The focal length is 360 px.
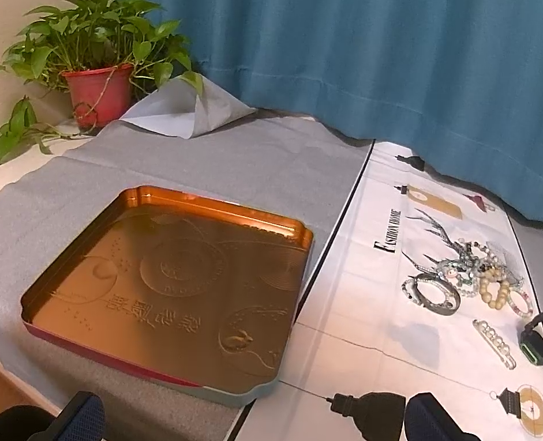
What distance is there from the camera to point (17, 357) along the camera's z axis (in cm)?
28.7

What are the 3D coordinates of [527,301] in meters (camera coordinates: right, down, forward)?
(0.364, 0.093, 0.398)

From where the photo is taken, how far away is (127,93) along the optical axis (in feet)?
2.147

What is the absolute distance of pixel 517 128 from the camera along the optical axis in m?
0.551

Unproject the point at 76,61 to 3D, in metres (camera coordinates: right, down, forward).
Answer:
(-0.370, -0.333, 0.577)

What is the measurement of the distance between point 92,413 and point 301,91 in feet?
2.546

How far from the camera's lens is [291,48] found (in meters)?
0.698

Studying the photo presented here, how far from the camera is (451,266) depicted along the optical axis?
1.415 ft

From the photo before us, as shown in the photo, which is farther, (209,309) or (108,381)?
(209,309)

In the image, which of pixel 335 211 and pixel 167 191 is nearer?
pixel 167 191

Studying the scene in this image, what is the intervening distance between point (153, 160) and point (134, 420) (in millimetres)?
432

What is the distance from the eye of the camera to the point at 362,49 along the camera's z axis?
0.633 meters

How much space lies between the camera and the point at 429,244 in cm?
46.8

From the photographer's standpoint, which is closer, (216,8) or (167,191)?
(167,191)

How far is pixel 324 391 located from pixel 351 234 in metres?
0.237

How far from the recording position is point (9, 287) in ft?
0.977

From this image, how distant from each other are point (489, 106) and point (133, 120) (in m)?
0.690

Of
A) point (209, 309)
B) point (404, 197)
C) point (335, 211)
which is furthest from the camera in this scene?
point (404, 197)

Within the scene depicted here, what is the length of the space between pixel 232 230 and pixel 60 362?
245 mm

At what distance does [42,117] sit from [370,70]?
27.70 inches

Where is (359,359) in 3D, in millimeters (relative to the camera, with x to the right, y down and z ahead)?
(79, 120, 289)

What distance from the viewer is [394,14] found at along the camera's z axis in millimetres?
576

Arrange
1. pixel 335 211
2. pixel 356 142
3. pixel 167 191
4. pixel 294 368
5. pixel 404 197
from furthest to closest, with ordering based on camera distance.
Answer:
pixel 356 142 → pixel 404 197 → pixel 335 211 → pixel 167 191 → pixel 294 368
